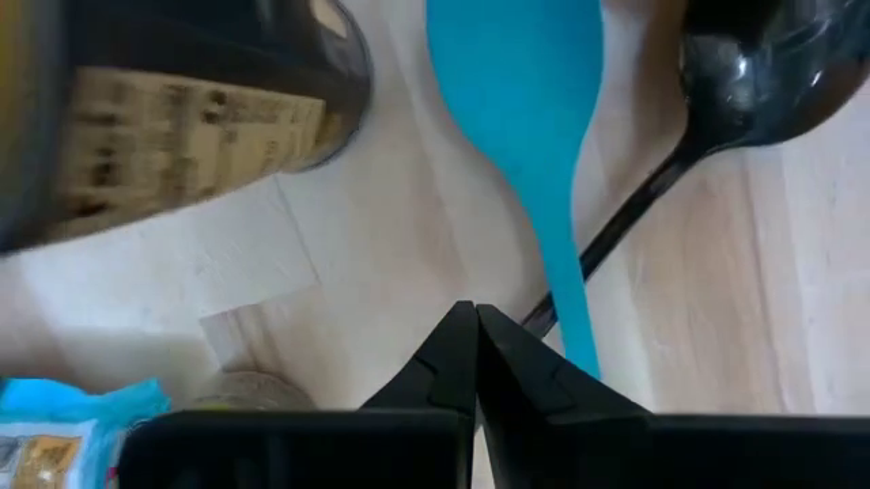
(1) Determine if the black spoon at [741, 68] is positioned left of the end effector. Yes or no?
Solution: No
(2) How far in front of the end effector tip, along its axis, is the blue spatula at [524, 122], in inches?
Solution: About 0.5 in
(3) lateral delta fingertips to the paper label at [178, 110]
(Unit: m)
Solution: Left 0.040 m
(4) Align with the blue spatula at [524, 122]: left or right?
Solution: Right
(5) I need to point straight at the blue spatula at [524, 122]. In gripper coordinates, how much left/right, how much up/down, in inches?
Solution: Right 0.4 in and up 1.8 in
